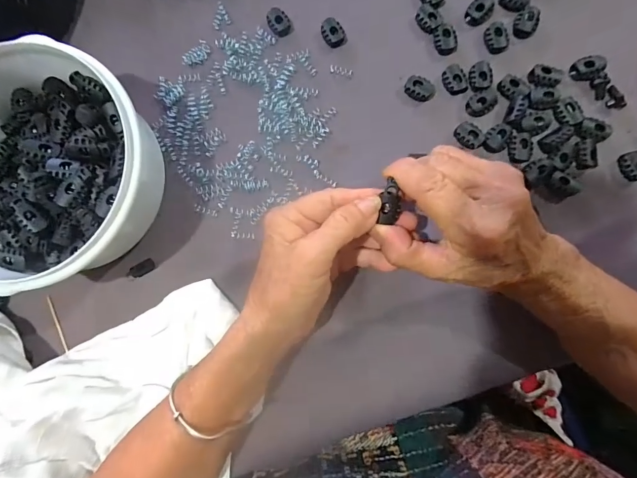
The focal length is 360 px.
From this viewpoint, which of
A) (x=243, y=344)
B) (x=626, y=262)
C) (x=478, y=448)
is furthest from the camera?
(x=626, y=262)

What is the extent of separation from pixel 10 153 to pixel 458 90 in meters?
0.342

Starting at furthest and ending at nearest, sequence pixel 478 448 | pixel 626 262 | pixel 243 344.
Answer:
pixel 626 262, pixel 478 448, pixel 243 344

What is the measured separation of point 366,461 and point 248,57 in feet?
1.088

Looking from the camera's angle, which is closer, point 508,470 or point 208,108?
point 508,470

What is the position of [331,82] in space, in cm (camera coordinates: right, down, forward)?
(1.0, -12.9, 29.3)

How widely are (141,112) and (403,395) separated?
0.309 meters

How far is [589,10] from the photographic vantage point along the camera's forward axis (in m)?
0.294

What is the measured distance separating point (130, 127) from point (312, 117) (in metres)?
0.138

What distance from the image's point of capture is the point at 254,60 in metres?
0.291

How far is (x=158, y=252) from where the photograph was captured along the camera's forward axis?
29.1cm

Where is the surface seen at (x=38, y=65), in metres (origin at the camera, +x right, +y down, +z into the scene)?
(-0.206, -0.127, 0.244)

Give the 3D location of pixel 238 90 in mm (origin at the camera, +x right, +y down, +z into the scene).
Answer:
(-67, -125, 292)

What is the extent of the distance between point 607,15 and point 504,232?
0.236 m

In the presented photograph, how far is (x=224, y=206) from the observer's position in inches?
11.40

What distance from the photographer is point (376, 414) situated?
288 mm

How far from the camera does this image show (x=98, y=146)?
23.3 centimetres

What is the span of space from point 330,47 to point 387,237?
171 mm

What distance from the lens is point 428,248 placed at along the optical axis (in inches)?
9.22

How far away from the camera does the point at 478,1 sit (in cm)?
28.8

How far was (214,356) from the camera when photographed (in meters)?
0.232

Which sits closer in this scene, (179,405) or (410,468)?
(179,405)

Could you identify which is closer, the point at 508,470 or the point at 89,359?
the point at 508,470
